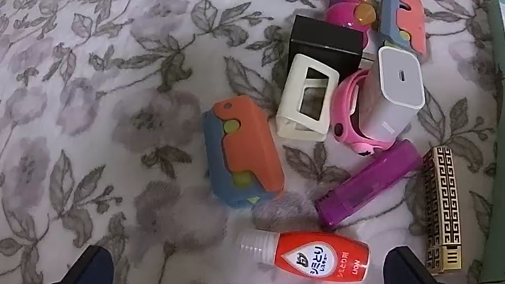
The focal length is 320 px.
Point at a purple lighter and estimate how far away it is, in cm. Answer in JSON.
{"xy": [391, 164], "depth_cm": 19.0}
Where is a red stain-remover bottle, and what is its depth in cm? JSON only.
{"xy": [324, 256], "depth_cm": 16.3}
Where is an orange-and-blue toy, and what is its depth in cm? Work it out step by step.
Pixel: (243, 162)
Edges: (207, 161), (273, 142)
Apparent size = sqrt((273 - 207)^2 + (161 - 142)^2) = 69 px
True size ≈ 4.2 cm
Distance from the camera = focal length * true size / apparent size = 320 * 4.2 / 69 = 19.5 cm
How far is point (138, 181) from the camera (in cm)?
21.6
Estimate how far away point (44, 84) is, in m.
0.27
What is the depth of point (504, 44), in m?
0.20
